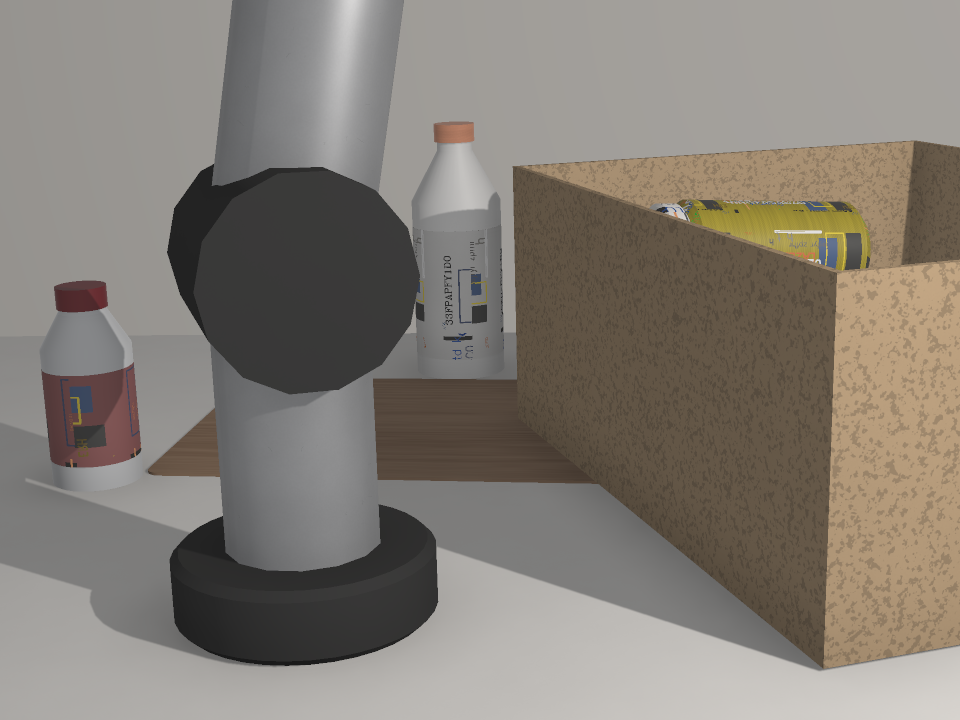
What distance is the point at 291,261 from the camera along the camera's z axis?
1.967 feet

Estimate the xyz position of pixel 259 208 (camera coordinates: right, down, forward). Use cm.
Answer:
(-8.9, -6.1, 59.0)

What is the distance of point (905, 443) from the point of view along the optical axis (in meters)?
0.603

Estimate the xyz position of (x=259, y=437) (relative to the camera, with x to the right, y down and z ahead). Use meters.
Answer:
(-0.096, 0.034, 0.635)

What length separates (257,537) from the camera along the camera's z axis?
649mm

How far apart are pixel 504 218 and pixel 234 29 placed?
3024mm

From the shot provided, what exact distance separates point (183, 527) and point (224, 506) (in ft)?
0.494

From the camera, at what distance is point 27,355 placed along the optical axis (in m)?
1.205

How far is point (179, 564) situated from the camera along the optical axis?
662 millimetres

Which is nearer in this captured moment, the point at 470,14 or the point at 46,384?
the point at 46,384

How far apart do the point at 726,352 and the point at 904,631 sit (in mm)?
146

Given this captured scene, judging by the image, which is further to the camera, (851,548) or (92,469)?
(92,469)

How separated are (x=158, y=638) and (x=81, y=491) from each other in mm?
226

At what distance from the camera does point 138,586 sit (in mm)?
726

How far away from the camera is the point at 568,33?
3456 millimetres

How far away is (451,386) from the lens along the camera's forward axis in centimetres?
106.9

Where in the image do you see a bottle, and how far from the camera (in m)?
(458, 262), 1.072 m

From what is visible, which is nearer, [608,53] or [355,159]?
[355,159]
